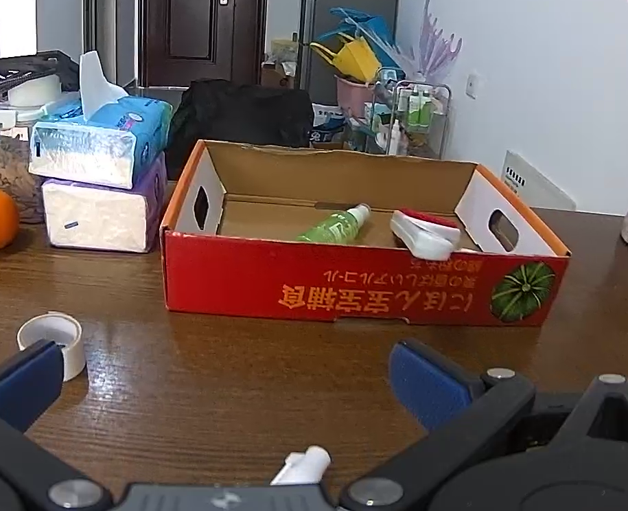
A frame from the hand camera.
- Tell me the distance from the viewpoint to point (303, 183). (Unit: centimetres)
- About 57.2 cm.
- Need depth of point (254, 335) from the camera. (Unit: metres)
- About 0.374 m.
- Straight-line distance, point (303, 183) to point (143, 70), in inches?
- About 172.3 in.
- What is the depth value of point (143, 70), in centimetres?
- About 433.2 cm.
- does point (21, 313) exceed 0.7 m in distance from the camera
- No.
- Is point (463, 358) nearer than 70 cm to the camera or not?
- Yes.
